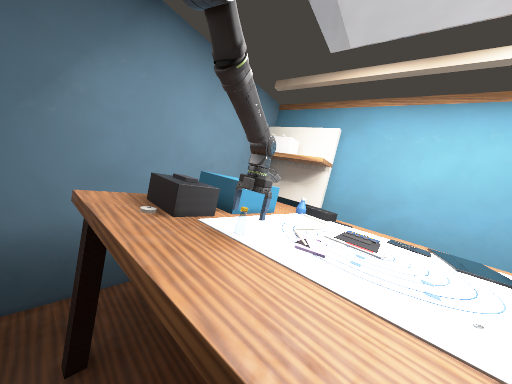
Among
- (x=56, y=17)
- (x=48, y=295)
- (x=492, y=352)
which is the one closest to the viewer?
(x=492, y=352)

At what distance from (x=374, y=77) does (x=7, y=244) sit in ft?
7.80

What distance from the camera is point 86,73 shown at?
955mm

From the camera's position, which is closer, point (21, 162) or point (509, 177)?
point (21, 162)

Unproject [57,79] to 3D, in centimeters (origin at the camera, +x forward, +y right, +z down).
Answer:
(88.6, -93.5, -53.0)

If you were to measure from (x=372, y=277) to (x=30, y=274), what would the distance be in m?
1.55

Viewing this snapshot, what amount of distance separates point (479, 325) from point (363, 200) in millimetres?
1418

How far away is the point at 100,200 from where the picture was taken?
0.66 m

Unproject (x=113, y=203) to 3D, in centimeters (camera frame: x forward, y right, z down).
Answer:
(66.0, -50.0, 4.0)

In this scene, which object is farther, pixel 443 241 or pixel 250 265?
pixel 443 241

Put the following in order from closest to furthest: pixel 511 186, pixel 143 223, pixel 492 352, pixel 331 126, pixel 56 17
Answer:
pixel 492 352 → pixel 143 223 → pixel 56 17 → pixel 511 186 → pixel 331 126

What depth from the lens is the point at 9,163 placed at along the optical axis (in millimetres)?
834

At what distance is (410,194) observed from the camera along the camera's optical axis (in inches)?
58.76

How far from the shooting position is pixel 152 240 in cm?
44.9

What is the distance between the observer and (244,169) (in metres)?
2.05

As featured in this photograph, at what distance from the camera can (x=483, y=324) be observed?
396 mm

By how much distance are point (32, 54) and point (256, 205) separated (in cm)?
120.3

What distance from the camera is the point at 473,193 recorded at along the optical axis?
4.242 ft

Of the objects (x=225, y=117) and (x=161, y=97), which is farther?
(x=225, y=117)

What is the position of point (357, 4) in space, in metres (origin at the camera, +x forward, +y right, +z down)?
(1.015, 0.548, -1.012)

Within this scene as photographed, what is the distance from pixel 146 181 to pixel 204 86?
848 millimetres

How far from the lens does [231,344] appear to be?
227 millimetres

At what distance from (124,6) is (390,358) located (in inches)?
66.52
